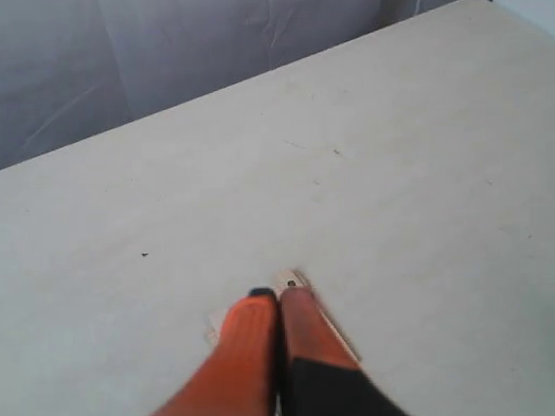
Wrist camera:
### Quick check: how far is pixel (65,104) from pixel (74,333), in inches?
Best guess: 15.3 in.

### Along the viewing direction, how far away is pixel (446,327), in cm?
Depth: 50.3 cm.

